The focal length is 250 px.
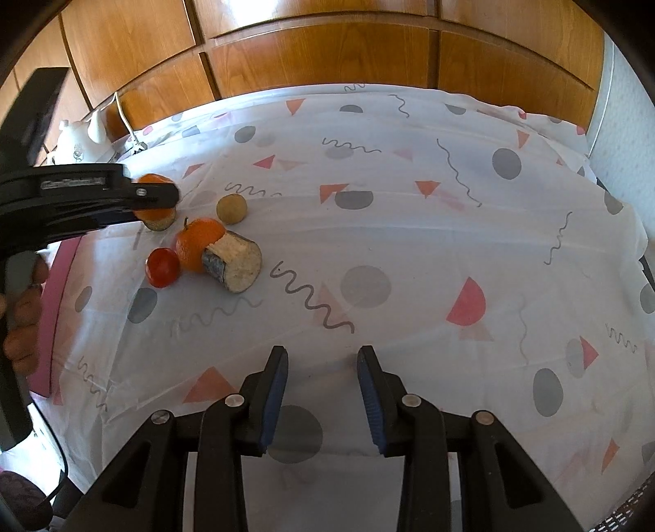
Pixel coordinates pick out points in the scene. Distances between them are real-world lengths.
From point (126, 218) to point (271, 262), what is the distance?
0.129 metres

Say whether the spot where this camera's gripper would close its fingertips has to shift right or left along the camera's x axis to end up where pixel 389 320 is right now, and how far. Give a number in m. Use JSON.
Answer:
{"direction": "right", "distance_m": 0.036}

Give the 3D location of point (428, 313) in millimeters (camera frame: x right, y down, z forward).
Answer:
(61, 16, 135)

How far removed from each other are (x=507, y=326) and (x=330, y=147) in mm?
238

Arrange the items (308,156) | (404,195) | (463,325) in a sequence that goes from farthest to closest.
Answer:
1. (308,156)
2. (404,195)
3. (463,325)

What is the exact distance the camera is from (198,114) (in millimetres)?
352

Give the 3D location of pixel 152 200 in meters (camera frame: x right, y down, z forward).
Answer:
(-0.113, -0.057, 0.134)

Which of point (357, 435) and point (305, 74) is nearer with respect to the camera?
point (357, 435)

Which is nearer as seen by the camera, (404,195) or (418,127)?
(404,195)

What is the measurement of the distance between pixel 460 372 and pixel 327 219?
13.6 centimetres

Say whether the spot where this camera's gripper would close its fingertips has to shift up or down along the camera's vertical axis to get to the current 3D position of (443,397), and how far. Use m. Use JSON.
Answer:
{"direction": "down", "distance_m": 0.020}

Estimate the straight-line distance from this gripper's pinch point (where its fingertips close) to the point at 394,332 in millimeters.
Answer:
40

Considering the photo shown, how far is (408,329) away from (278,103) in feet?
1.012

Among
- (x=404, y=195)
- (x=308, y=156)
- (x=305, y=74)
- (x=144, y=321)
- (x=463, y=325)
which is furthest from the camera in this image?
(x=305, y=74)

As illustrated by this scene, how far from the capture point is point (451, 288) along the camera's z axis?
142 millimetres

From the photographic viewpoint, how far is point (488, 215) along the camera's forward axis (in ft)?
0.558

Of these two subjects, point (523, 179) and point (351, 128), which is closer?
point (523, 179)

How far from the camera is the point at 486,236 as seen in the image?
0.523 ft

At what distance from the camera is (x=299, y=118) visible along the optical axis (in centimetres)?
26.8

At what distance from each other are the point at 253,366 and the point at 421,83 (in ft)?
1.515

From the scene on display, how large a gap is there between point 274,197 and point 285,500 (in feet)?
0.707

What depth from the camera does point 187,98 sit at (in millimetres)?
341

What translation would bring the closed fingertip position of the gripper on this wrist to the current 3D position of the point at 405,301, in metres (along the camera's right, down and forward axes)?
(0.047, -0.027, 0.012)

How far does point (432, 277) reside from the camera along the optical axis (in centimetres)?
14.7

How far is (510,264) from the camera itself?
0.145m

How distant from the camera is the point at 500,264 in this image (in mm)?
146

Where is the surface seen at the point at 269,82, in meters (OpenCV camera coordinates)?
(-0.092, -0.355, 0.327)
